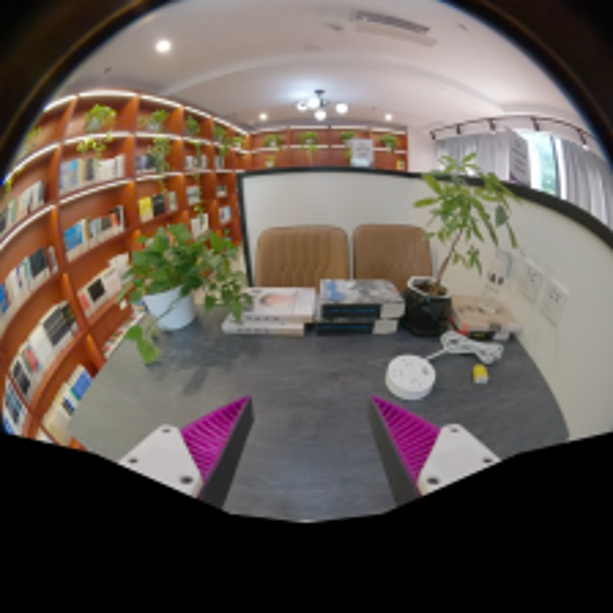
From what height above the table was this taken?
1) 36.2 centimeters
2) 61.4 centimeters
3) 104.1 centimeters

1

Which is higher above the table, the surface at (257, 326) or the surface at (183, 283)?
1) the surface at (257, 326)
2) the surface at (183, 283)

2

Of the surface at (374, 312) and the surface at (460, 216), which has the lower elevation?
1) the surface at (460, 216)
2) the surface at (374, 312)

2

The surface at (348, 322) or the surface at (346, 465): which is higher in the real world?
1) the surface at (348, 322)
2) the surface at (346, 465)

1

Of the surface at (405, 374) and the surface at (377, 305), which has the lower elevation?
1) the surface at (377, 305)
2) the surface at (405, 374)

2

